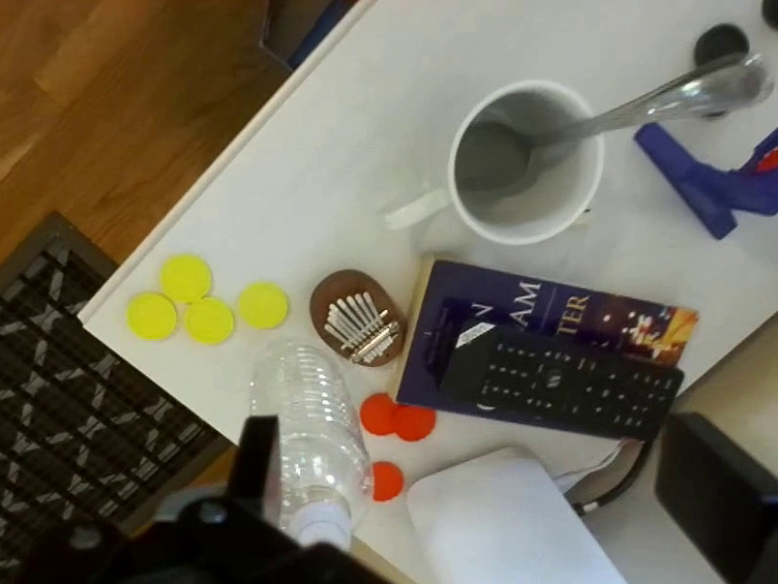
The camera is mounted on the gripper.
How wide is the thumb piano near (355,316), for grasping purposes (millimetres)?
72 mm
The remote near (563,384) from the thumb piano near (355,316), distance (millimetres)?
142 mm
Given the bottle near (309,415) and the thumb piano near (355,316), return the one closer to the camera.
The bottle
